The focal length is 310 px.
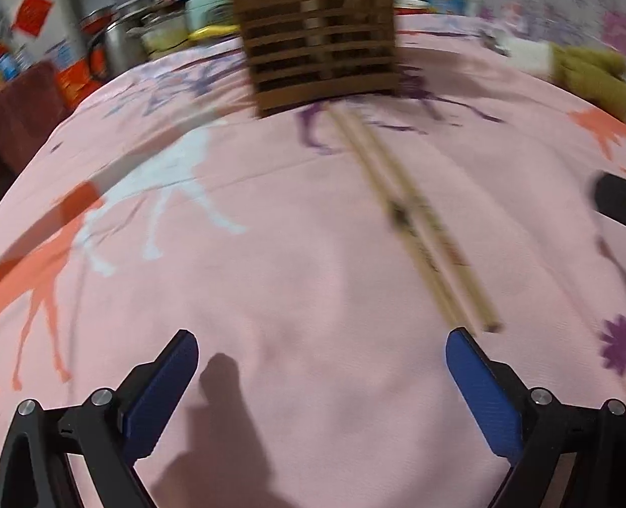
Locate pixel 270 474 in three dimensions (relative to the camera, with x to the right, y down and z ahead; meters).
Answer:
(-0.016, 0.078, 0.088)

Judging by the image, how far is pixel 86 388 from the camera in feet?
0.366

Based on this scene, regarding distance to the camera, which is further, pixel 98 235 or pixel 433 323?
pixel 98 235

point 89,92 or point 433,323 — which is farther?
point 89,92

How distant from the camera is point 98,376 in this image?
0.381ft

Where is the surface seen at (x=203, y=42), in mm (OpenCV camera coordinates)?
(-306, -574, 664)

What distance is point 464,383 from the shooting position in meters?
0.090

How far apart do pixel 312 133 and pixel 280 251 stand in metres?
0.117

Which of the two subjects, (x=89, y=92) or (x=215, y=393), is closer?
(x=215, y=393)

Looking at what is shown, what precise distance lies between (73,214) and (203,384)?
201 millimetres

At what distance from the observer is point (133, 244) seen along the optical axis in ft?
0.564

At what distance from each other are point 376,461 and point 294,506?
1.29 inches

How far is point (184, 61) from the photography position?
47.6cm

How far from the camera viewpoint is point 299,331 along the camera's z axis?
0.125 metres

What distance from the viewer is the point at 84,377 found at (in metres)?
0.116

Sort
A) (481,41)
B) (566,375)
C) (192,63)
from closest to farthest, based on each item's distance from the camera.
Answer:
(566,375) → (481,41) → (192,63)

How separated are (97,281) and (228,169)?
11.9cm

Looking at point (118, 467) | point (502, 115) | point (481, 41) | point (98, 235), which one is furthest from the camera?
point (481, 41)

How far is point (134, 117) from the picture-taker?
326 mm

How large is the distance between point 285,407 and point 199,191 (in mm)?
150

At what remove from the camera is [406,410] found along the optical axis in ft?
0.323

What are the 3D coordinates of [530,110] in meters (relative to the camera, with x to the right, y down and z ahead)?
(0.218, -0.144, 0.230)

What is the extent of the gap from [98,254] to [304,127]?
0.180 meters
